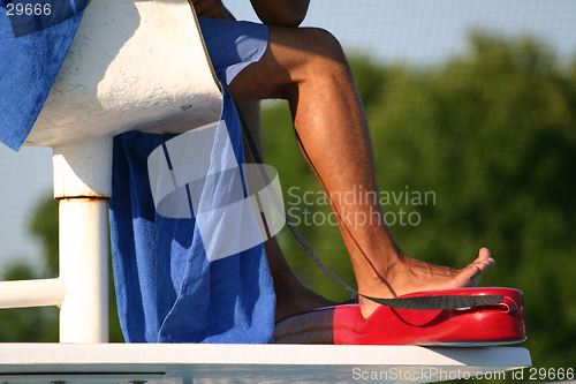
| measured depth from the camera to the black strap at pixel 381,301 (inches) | 68.8 |
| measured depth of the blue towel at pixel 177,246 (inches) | 76.8 |
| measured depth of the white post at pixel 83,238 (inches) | 71.9 |
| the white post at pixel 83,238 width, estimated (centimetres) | 8.3 |
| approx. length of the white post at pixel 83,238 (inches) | 14.3 |
